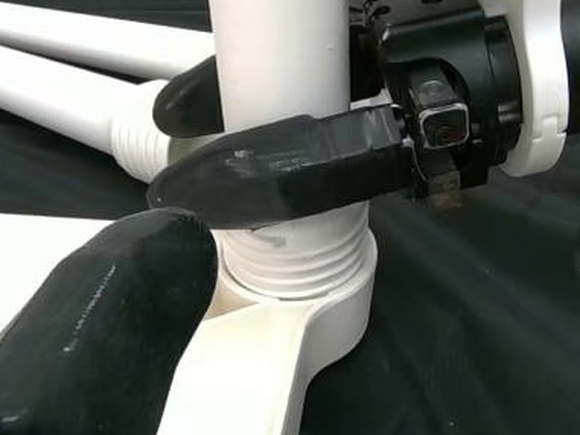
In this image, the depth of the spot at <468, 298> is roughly 23.2 cm.
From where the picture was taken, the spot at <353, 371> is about 21.0 cm away.
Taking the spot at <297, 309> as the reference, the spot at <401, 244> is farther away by 6.2 cm.
